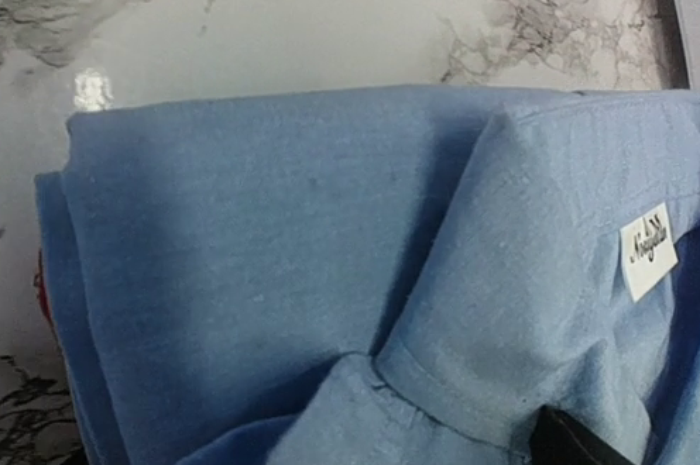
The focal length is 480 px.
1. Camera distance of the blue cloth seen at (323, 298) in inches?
About 2.7 inches
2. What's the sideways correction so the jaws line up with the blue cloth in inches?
0.1 inches left
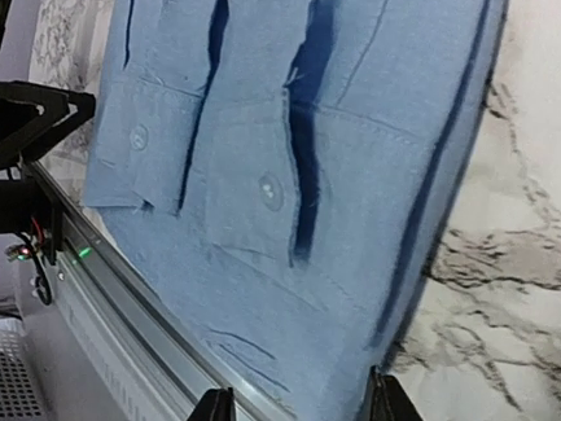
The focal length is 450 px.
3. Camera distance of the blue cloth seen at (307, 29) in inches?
About 5.5 inches
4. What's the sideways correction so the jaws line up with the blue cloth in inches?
0.3 inches right
